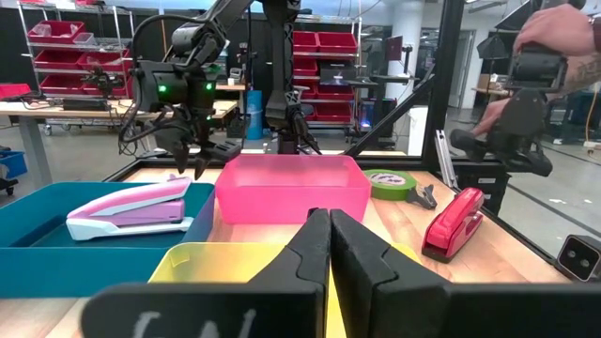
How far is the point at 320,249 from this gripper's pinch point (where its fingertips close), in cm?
3.6

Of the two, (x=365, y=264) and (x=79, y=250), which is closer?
(x=365, y=264)

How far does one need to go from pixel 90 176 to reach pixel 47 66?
1794 mm

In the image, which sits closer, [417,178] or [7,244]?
[7,244]

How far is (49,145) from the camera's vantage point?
358.5 cm

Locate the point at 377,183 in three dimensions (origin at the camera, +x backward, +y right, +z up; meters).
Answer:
(-0.632, 0.156, -0.024)

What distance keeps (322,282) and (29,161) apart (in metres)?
3.16

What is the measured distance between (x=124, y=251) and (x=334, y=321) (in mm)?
224

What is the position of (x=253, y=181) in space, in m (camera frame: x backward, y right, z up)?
(-0.643, -0.105, -0.020)

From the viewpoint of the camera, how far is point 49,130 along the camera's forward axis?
12.538 ft

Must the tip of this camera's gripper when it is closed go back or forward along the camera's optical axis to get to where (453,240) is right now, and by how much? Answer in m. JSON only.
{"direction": "forward", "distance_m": 0.299}

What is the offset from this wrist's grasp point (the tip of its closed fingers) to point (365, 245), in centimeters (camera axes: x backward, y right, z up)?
(3.5, 0.5, 0.1)

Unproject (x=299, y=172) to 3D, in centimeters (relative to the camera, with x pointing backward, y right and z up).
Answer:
(-63.9, -0.8, -0.1)

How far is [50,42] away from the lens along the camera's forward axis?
137.56 inches

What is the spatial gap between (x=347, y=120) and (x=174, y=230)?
4.09 m

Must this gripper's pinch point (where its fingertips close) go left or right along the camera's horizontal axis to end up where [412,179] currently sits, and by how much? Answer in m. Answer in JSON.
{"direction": "right", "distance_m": 0.226}

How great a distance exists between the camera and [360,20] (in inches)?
161.96

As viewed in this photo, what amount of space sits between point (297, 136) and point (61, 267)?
0.52 m

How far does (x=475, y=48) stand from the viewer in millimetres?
4586

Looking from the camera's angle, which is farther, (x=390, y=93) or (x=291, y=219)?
(x=390, y=93)

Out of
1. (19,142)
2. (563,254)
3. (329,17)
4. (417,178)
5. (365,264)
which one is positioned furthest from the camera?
(329,17)

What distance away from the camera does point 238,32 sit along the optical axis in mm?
4410

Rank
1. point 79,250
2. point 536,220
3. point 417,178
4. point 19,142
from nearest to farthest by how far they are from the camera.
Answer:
1. point 79,250
2. point 417,178
3. point 536,220
4. point 19,142

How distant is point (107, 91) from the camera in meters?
2.43

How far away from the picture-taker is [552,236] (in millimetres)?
2098

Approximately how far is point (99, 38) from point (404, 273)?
15.657ft

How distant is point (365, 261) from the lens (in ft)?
0.22
